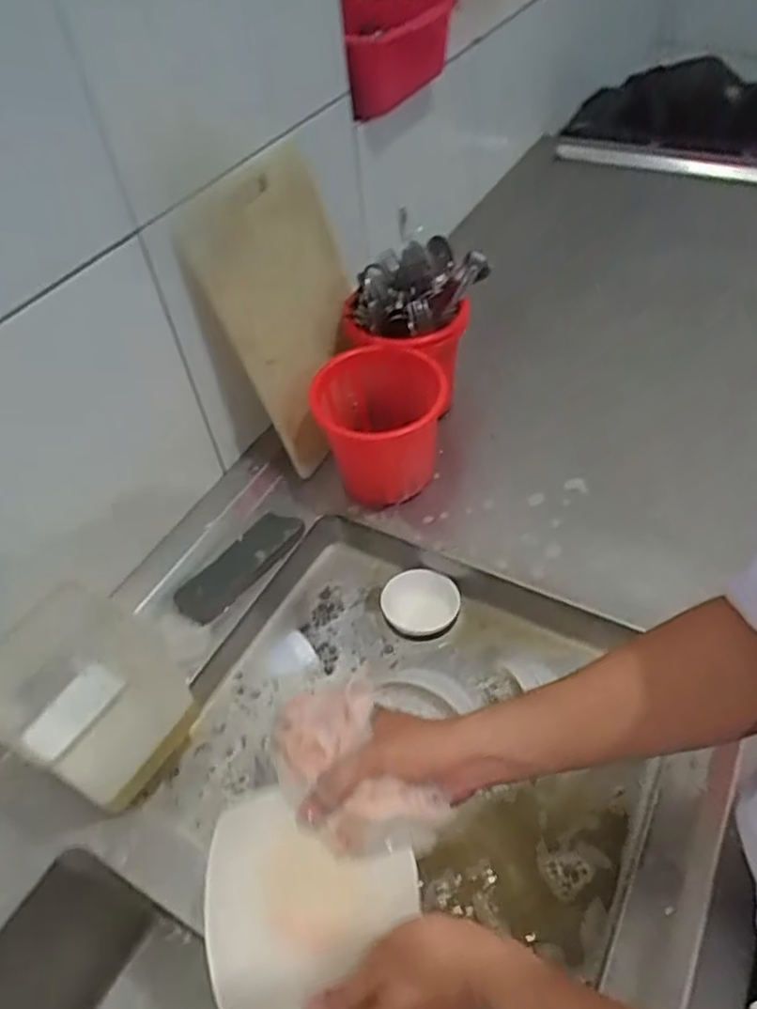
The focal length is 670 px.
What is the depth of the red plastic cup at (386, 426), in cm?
85.4
